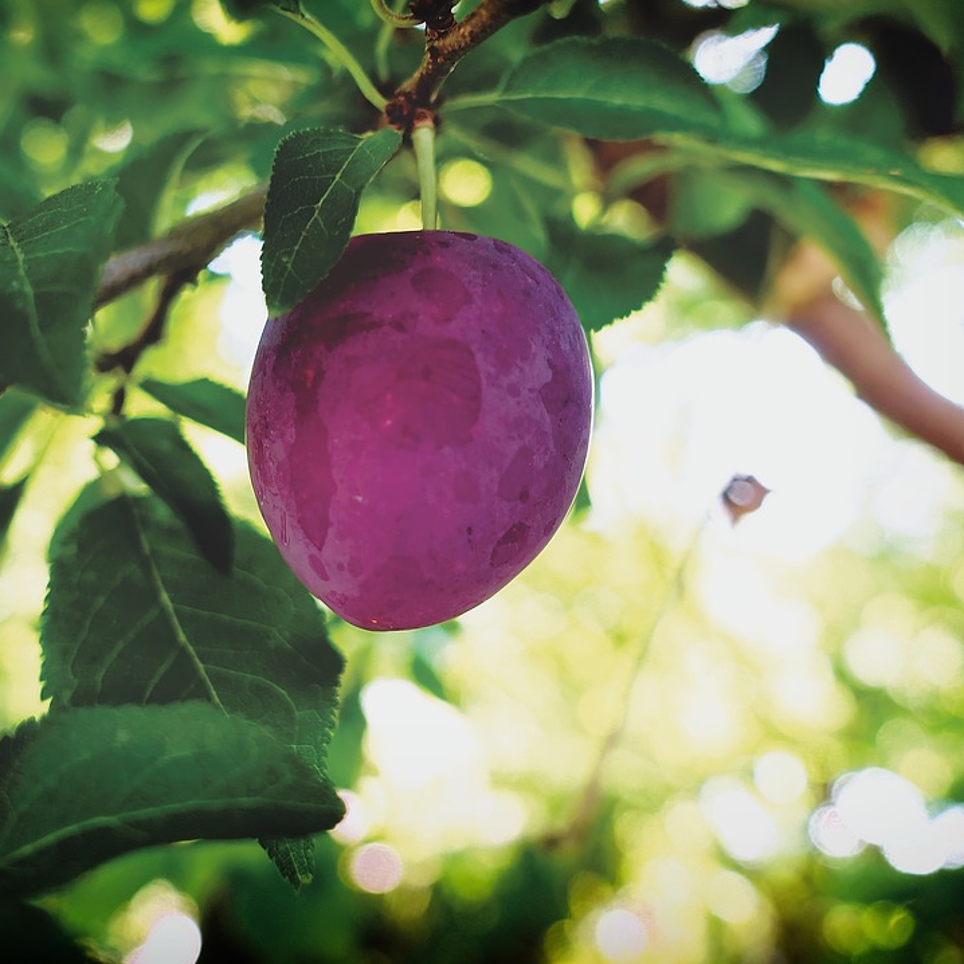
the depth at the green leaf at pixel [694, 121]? I'd estimate 146 mm.
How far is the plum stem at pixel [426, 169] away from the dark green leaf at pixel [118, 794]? 85 mm
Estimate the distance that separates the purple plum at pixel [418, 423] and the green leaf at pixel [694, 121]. That's roughly 63 mm.
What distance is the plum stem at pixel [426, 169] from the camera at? The depth is 139 mm.
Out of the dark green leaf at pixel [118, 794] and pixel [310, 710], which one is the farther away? Pixel [310, 710] is more distant.
